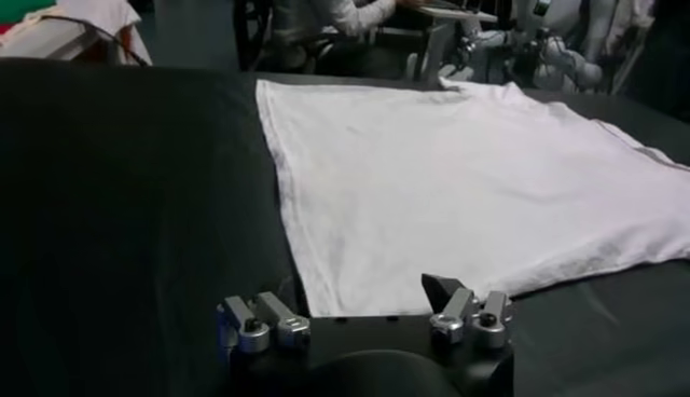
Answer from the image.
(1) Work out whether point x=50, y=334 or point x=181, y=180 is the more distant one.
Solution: point x=181, y=180
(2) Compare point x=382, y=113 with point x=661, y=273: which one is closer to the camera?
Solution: point x=661, y=273
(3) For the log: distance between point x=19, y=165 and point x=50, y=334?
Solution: 8.6 in
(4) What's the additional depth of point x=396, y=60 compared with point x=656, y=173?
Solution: 47.5 in
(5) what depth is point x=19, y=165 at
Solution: 13.8 in
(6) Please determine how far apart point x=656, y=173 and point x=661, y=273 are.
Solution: 9.2 in
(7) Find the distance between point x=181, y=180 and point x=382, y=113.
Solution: 11.8 in
